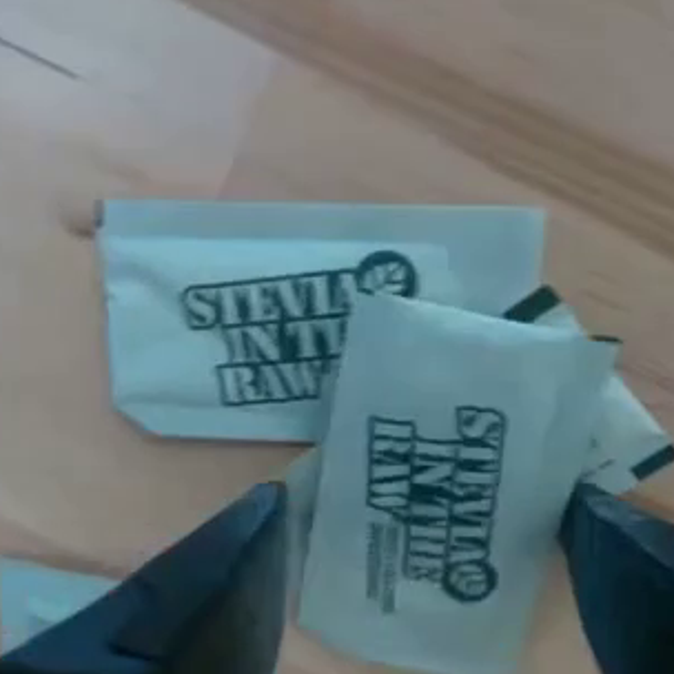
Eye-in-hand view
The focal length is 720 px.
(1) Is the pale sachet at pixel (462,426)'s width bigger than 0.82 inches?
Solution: Yes
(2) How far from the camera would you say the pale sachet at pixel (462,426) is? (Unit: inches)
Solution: 3.9
